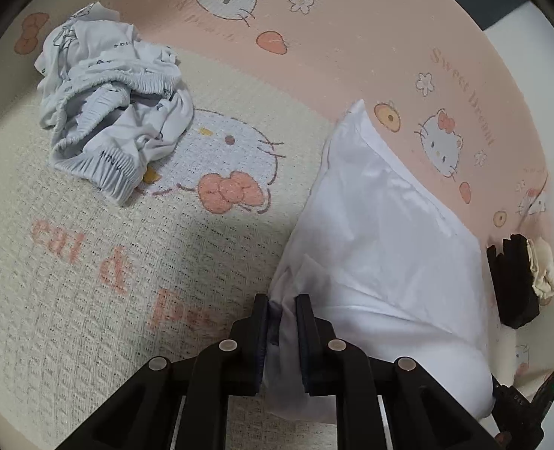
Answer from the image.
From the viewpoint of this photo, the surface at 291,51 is 34.9 cm away.
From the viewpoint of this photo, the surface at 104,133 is 9.2 cm away.
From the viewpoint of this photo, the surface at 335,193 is 19.2 cm away.
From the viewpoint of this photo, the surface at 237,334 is 8.3 cm away.
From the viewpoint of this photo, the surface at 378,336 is 13.8 cm away.
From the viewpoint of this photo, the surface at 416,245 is 22.1 cm away.
